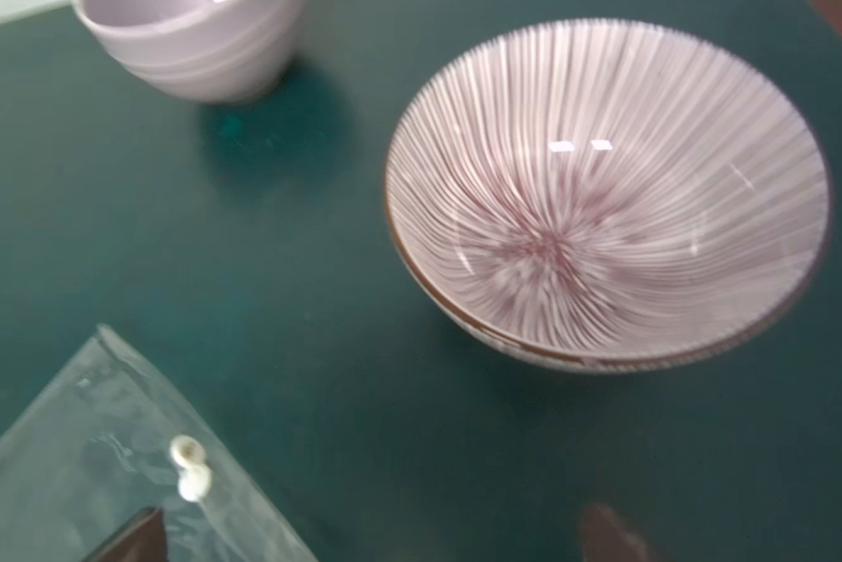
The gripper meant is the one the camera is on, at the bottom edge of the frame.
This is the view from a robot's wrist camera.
How far ahead, along the approach direction, is the pink bowl at (608, 191) from the gripper fingers in cm? Answer in JSON.
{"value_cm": 10.2}
how much up/down does the arm need to go, in the tool frame, to face the pink bowl at (608, 191) straight on
Report lengths in cm. Answer in JSON. Count down as positive.
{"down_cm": -4.6}
Left or right of the gripper: the pink bowl at (608, 191)? Answer in JSON.
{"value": "right"}
